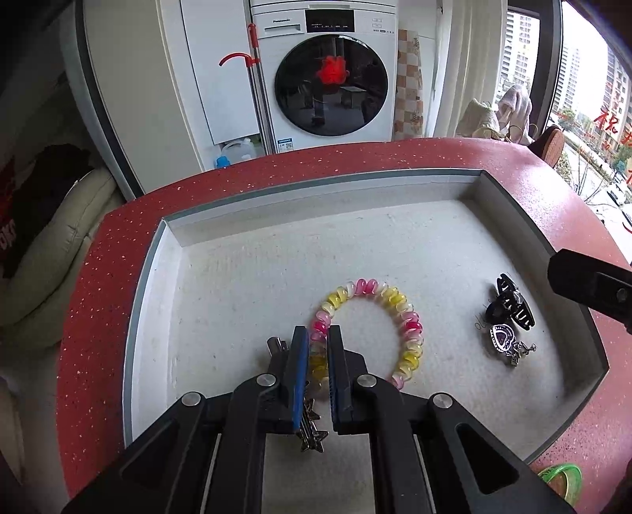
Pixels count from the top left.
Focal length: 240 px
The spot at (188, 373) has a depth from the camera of 125 mm.
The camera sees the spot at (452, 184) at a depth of 189 mm.
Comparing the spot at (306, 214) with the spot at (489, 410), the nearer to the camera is the spot at (489, 410).
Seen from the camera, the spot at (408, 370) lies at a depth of 114 mm.
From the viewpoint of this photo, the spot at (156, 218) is 226 mm away.
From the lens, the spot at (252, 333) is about 140 mm away.
